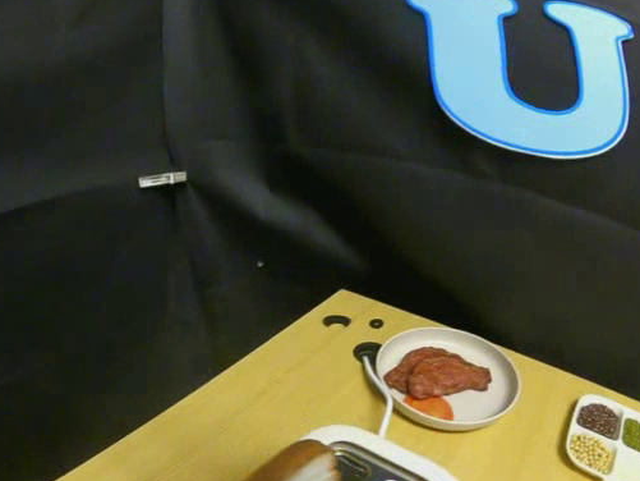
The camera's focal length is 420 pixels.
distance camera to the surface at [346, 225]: 0.755 meters.
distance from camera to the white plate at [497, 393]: 0.482 meters.
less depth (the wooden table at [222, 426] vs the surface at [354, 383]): The wooden table at [222, 426].
